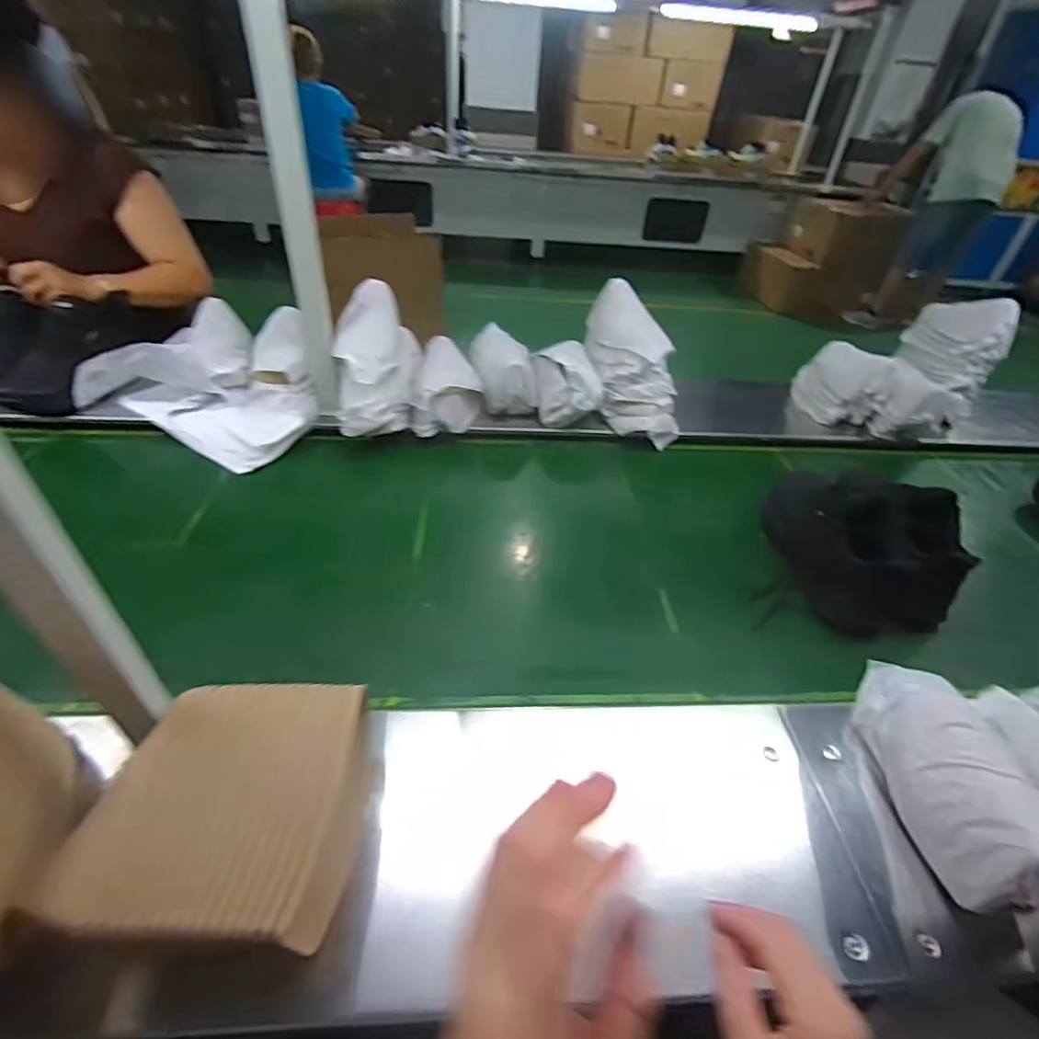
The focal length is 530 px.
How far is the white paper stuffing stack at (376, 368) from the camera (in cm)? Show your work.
Edges: (372, 278), (382, 434)
Actual size: about 27.5 cm
Apparent size = sqrt((382 - 372)^2 + (434 - 278)^2) = 156 px
Depth = focal length * actual size / apparent size = 530 * 27.5 / 156 = 93.4 cm
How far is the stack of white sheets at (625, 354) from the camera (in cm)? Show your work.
Edges: (617, 277), (659, 451)
Actual size: about 33.2 cm
Apparent size = sqrt((659 - 617)^2 + (451 - 277)^2) = 179 px
Depth = focal length * actual size / apparent size = 530 * 33.2 / 179 = 98.3 cm
